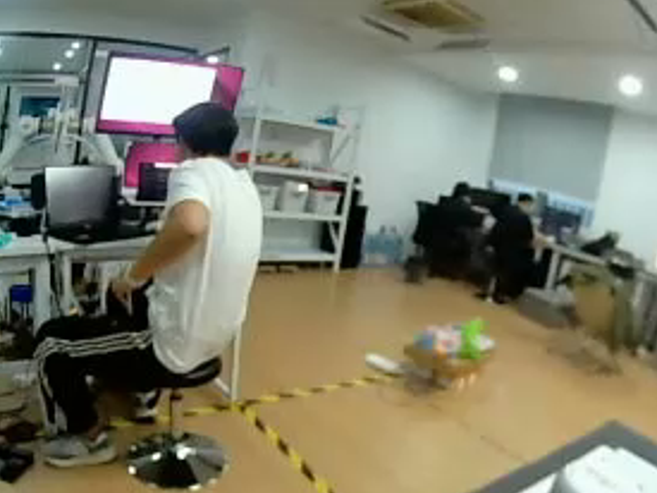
the spot at x=533, y=49 z distance from camera = 4.08 m
Euclidean the spot at x=433, y=5–the spot at x=533, y=49 = 1.02 m
nearer the camera, the spot at x=256, y=8 or the spot at x=106, y=412 = The spot at x=106, y=412
more distant of the spot at x=194, y=405 / the spot at x=653, y=32 = The spot at x=653, y=32
depth to the spot at x=149, y=475 = 1.52 m
viewer distance to the spot at x=433, y=5 = 3.79 m
3D distance between the spot at x=149, y=475 and the spot at x=653, y=32 = 4.01 m
